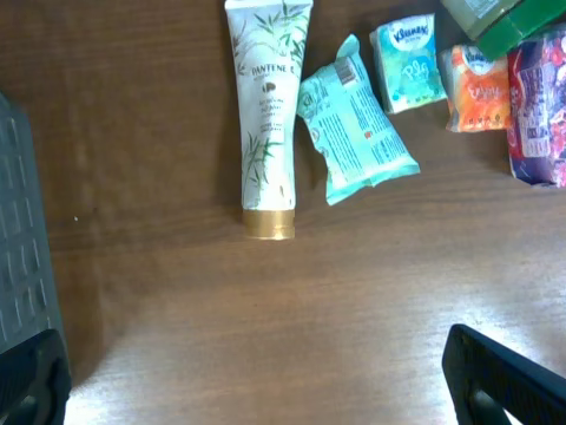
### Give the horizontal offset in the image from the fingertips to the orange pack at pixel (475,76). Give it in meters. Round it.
0.19 meters right

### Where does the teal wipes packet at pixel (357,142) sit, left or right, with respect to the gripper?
right

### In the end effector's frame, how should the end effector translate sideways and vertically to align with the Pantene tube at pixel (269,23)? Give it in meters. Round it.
0.01 meters right / 0.07 meters up

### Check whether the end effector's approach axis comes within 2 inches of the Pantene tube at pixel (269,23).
no

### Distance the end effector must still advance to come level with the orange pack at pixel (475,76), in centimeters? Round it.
28 centimeters

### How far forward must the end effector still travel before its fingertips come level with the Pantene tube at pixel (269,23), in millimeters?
295 millimeters

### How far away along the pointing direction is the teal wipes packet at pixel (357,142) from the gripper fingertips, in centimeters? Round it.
25 centimeters

